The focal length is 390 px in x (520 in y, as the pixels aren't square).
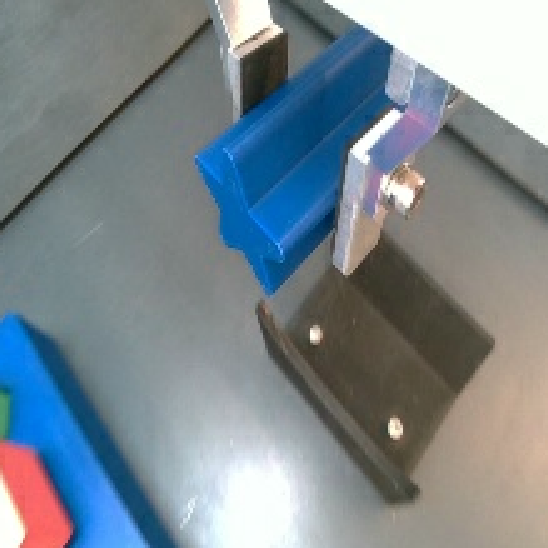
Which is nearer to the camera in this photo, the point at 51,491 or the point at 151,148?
the point at 51,491

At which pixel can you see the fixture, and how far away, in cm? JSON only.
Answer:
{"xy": [379, 376], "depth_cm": 28.8}

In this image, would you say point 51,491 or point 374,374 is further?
point 374,374

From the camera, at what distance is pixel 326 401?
0.237 m

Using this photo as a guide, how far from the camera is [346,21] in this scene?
0.392 m

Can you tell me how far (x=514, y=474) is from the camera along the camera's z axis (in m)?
0.264

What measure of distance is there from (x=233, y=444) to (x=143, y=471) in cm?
6.9

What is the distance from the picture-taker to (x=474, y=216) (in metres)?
0.330

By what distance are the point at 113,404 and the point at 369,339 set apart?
203 millimetres

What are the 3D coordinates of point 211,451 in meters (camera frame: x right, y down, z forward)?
(-0.046, 0.099, 0.290)

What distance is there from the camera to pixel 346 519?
0.266 meters

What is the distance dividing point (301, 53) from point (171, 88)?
13.9 centimetres

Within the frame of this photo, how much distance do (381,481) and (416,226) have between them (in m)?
0.167

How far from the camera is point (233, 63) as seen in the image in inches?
5.15

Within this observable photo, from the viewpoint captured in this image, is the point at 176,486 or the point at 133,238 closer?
the point at 176,486

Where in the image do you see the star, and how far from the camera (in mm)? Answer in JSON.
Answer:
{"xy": [286, 161], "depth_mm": 136}

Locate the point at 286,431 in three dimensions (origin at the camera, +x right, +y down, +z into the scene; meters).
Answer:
(0.009, 0.088, 0.289)

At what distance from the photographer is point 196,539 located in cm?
27.2

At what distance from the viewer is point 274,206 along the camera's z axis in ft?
0.425
